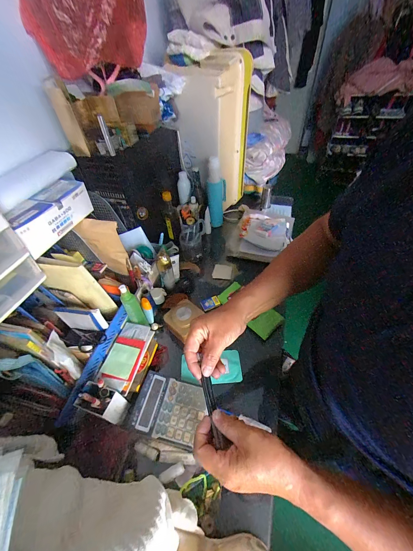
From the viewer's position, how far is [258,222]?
1.013 metres

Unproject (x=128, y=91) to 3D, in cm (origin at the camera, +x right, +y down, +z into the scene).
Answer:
(-20.9, -49.6, 61.4)

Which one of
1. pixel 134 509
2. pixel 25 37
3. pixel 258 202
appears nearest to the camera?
pixel 134 509

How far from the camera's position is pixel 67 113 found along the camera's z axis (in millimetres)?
569

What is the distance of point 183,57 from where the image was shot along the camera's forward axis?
758 millimetres

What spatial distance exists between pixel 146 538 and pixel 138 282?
0.529m

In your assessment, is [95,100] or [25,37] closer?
[25,37]

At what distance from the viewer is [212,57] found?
0.805 m

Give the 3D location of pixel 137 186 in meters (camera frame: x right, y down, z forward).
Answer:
(-0.242, -0.314, 0.800)

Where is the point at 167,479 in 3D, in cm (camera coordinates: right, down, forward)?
(-8.1, 41.7, 46.6)

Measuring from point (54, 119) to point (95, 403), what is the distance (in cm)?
67.7

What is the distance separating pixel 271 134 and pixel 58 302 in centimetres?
130.2

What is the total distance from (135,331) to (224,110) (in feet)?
2.731

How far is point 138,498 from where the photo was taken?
34.5cm

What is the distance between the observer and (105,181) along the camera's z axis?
715mm

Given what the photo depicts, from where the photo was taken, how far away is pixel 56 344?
46.9cm

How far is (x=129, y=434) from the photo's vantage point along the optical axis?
0.512 meters

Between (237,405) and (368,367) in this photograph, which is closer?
(368,367)

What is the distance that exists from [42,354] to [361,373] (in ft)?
2.212

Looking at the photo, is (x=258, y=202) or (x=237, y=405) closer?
(x=237, y=405)

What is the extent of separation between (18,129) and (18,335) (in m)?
0.503

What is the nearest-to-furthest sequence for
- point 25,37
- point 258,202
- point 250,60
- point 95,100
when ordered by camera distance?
point 25,37
point 95,100
point 250,60
point 258,202

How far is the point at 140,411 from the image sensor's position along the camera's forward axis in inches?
21.07
